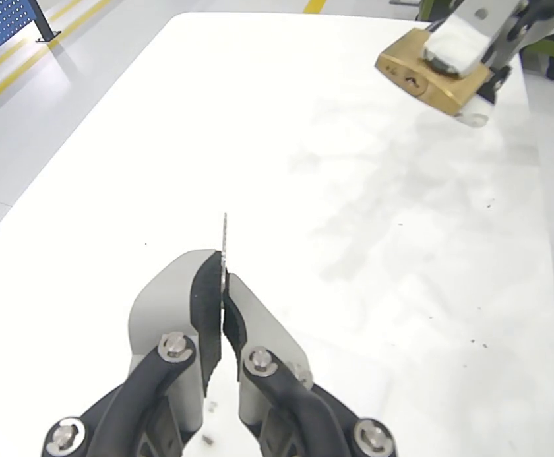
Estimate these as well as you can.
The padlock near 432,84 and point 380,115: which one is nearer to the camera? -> The padlock near 432,84
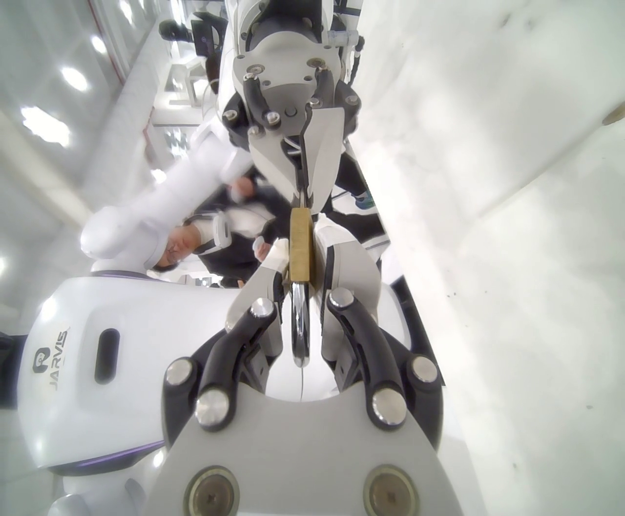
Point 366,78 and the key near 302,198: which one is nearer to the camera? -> The key near 302,198
